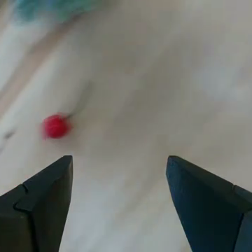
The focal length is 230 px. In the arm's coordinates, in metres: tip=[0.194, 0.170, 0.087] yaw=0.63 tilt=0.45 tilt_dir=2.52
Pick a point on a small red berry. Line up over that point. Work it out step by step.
Small red berry: at (56, 126)
Going straight down, the gripper lands at: (131, 157)
Error right in the image ≈ -0.069 m
Error up in the image ≈ 0.029 m
Image right, in the arm's axes = (cos(yaw), sin(yaw)) = (cos(0.63), sin(0.63)) = (0.808, 0.589)
Image up, in the arm's axes = (-sin(yaw), cos(yaw)) = (-0.589, 0.808)
Move = error right × image right + error up × image up = -0.069 × (0.808, 0.589) + 0.029 × (-0.589, 0.808) = (-0.073, -0.017) m
Goal = tip + move = (0.194, 0.170) + (-0.073, -0.017) = (0.121, 0.153) m
Length of the move = √((-0.073)² + (-0.017)²) = 0.075 m
Lined up to begin with (within 0.02 m)? 0.075 ≥ 0.02, so no
